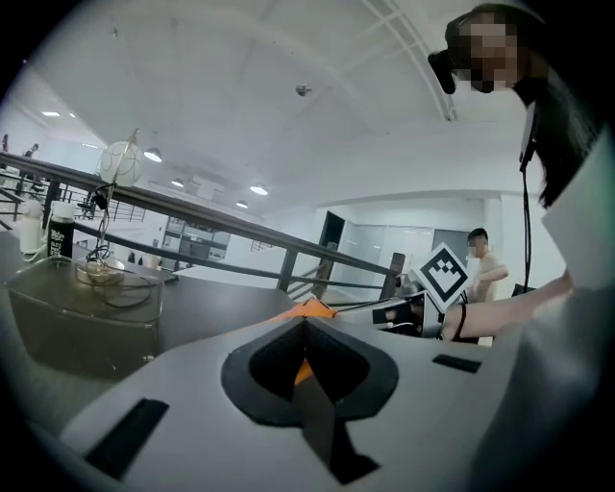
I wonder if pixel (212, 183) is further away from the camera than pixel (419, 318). Yes.
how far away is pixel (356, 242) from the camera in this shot Approximately 15.4 ft.
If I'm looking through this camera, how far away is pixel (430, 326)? Approximately 0.4 ft.
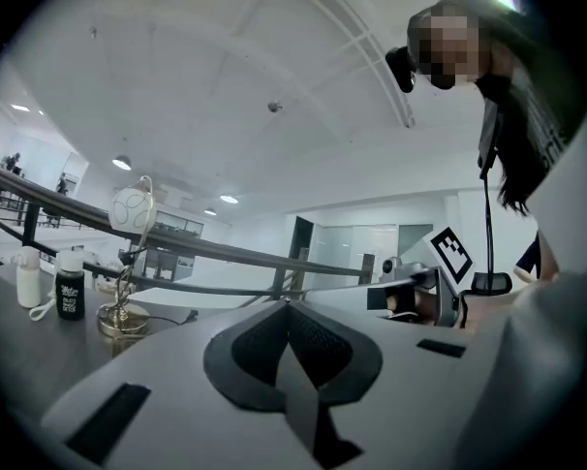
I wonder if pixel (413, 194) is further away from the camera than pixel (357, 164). No.
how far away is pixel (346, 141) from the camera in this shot Approximately 9.0 ft.
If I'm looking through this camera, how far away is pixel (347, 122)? Approximately 7.6 ft.
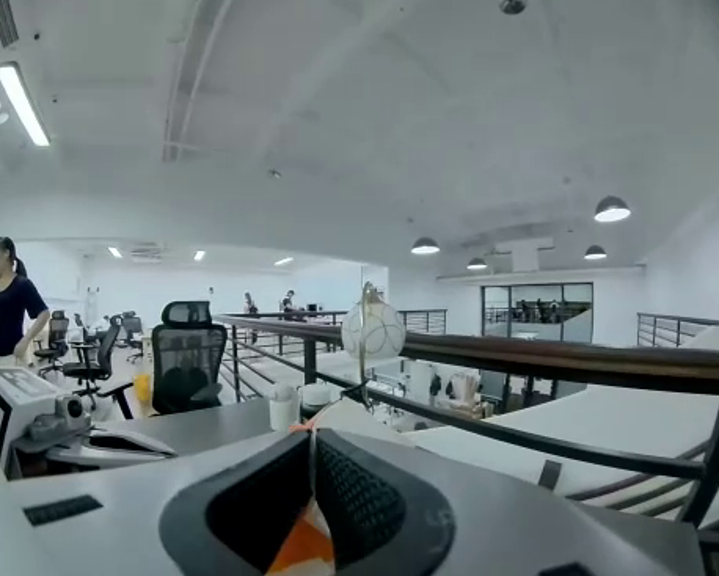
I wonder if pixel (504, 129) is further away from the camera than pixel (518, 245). No.
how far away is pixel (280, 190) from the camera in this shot Approximately 11.5 ft.
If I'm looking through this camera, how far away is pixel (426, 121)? Approximately 9.4 ft.
